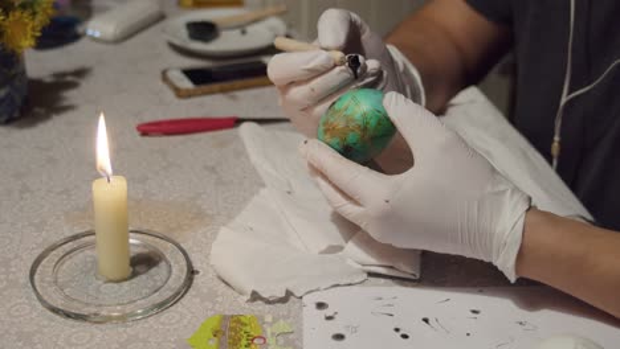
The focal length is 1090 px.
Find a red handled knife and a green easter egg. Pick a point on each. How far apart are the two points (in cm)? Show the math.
Red handled knife: pixel (194, 124), depth ≈ 97.9 cm
Green easter egg: pixel (357, 124), depth ≈ 77.2 cm
Offset in the image plane ≈ 13.8 cm
Depth offset = 97.9 − 77.2 = 20.7 cm
Straight-line distance = √(offset in the image plane² + depth offset²) = √(13.8² + 20.7²) = 24.9 cm
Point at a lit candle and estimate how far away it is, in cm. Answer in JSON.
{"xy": [110, 214], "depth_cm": 74.5}
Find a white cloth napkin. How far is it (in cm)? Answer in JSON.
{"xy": [330, 241], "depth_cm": 81.7}
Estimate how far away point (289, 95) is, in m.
0.876
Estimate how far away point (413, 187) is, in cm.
75.6
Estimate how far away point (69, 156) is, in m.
0.930
